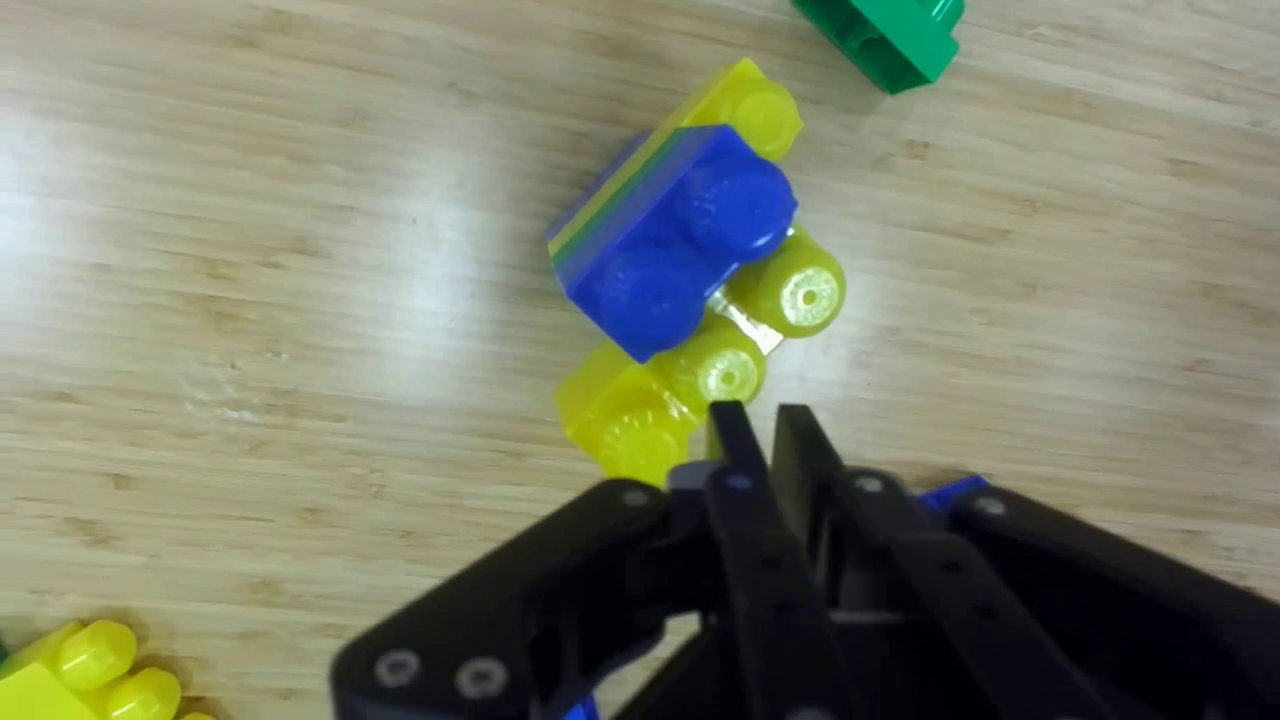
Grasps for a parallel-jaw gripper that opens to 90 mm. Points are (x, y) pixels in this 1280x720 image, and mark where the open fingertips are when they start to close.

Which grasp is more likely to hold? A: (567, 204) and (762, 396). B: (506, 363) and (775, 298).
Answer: A

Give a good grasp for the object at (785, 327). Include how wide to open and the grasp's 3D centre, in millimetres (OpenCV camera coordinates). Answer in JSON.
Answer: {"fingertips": [[587, 186], [785, 372]], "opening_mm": 85, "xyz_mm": [16, -23, 220]}

